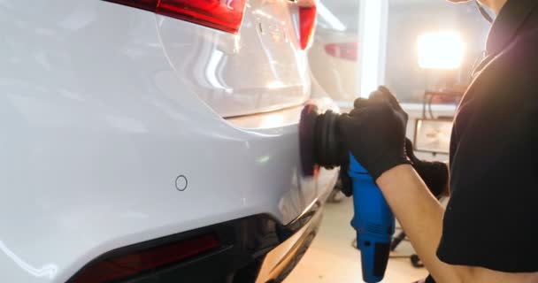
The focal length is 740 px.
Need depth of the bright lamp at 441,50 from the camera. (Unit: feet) 12.5 ft
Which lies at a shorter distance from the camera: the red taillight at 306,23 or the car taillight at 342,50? the red taillight
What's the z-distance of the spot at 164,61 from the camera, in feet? 6.4 ft
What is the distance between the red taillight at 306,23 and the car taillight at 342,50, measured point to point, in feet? 8.0 ft
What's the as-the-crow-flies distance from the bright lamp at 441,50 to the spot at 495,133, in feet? 6.5 ft
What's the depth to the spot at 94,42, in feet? 6.2 ft
